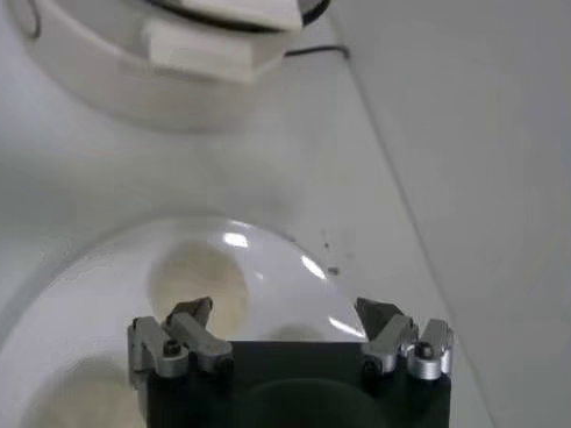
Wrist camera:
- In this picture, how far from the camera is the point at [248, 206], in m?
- It's 0.393 meters away.
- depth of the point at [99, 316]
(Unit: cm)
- Depth: 28.0 centimeters.
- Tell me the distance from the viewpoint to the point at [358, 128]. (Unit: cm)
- Estimated at 52.7 centimeters.
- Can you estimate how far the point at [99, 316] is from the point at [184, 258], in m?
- I get 0.080 meters.
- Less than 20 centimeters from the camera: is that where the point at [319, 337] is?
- no
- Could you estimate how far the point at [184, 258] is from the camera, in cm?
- 32.8 centimeters or so.
